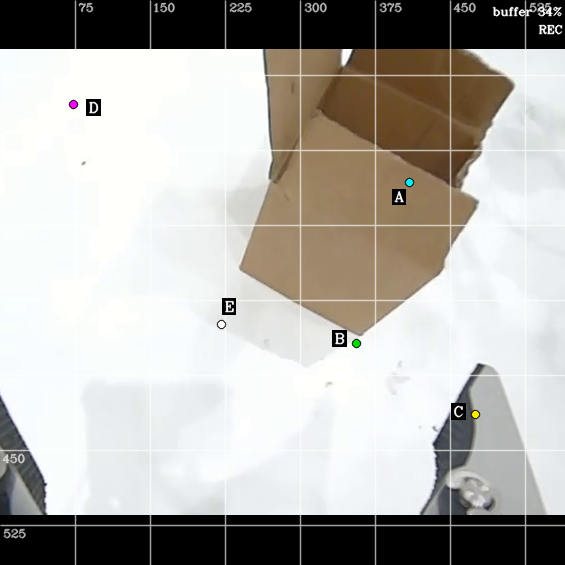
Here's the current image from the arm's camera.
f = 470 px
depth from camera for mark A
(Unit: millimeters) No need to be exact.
188
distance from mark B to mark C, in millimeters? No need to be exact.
163
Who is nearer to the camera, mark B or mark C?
mark C
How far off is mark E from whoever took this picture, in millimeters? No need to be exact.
255
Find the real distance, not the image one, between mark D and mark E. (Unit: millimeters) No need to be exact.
170
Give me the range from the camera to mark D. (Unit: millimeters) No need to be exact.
292
